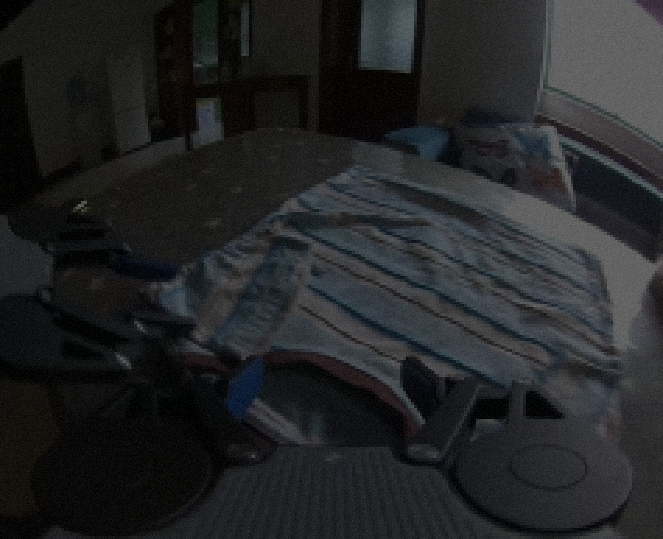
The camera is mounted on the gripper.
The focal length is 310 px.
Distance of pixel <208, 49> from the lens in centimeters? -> 333.7 cm
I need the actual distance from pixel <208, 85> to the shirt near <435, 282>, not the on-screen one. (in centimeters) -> 252.9 cm
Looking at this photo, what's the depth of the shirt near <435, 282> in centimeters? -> 27.2 cm
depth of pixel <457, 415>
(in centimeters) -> 7.0 cm
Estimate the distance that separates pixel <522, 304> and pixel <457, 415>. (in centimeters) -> 23.5 cm
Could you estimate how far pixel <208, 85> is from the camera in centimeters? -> 191.6 cm
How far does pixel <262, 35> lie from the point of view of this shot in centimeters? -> 205.4 cm
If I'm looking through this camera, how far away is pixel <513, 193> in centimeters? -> 48.2 cm
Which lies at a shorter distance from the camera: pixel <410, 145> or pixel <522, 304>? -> pixel <522, 304>
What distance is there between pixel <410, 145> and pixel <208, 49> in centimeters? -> 427.9 cm
